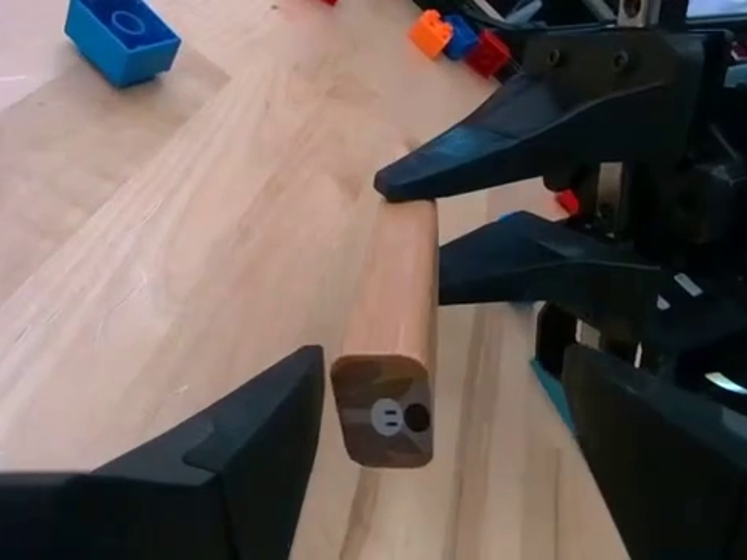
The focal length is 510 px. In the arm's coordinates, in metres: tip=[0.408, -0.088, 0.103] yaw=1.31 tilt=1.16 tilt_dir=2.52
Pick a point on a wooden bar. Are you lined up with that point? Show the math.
Wooden bar: pixel (392, 330)
Spot straight below the gripper: (229, 493)
Offset right in the picture ≈ -0.023 m, ignoring height (the point only appears right of the landing spot because of the viewpoint)
Offset up in the picture ≈ -0.005 m, ignoring height (the point only appears above the landing spot because of the viewpoint)
Picture right, in the arm's axes = (cos(yaw), sin(yaw)) = (cos(1.31), sin(1.31)) = (0.258, 0.966)
Picture up, in the arm's axes = (-sin(yaw), cos(yaw)) = (-0.966, 0.258)
Move = offset right · picture right + offset up · picture up = -0.023 · (0.258, 0.966) + (-0.005) · (-0.966, 0.258) = (-0.001, -0.024) m
Target = tip + move = (0.408, -0.088) + (-0.001, -0.024) = (0.407, -0.112) m
Length of the move = √((-0.001)² + (-0.024)²) = 0.024 m
Lined up (within 0.02 m)? 0.024 ≥ 0.02, so no
